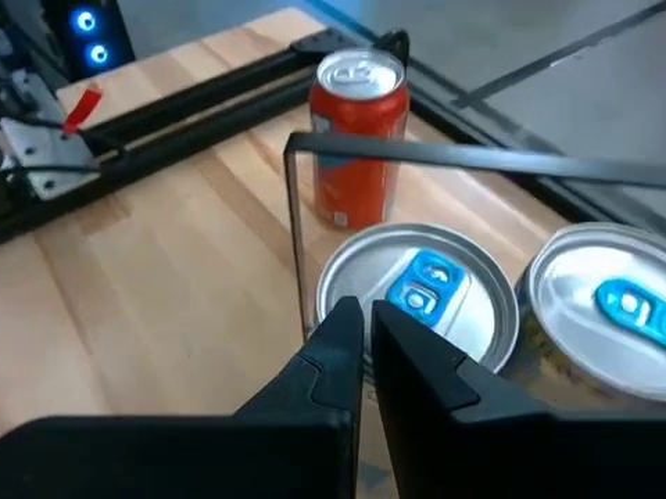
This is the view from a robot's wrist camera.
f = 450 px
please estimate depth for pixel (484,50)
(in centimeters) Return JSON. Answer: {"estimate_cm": 204.5}
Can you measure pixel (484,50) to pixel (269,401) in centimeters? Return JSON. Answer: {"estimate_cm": 230.3}
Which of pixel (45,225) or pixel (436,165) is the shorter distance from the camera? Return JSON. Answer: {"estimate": "pixel (436,165)"}
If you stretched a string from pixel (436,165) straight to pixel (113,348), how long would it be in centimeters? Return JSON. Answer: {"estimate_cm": 25.5}
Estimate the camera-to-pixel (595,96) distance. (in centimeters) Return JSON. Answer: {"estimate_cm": 183.5}
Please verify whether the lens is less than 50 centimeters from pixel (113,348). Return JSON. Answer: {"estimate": true}
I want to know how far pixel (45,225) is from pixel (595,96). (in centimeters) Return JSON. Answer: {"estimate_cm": 206.6}
